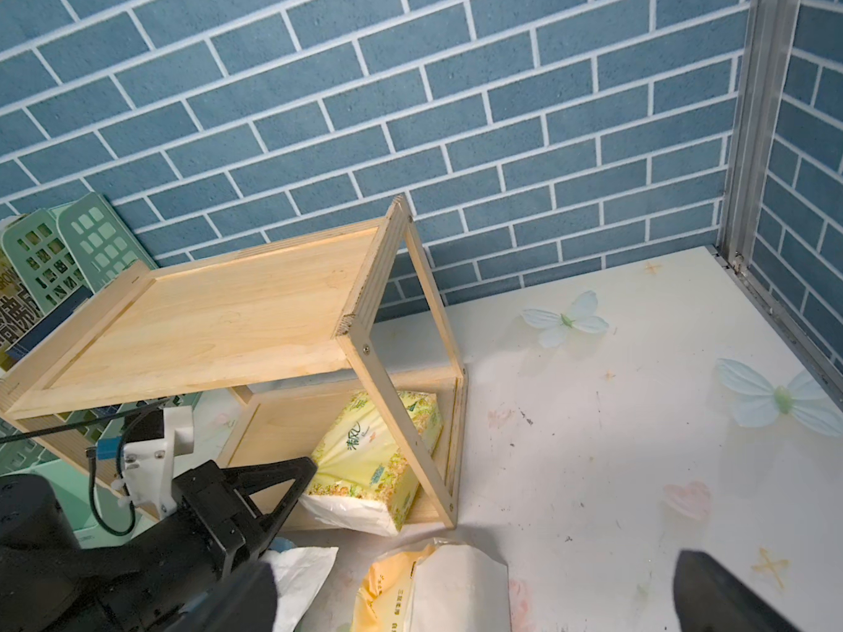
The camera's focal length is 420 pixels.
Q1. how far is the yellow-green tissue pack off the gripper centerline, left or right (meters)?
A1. Probably 0.090 metres left.

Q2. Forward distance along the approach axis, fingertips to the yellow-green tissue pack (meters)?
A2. 0.198 metres.

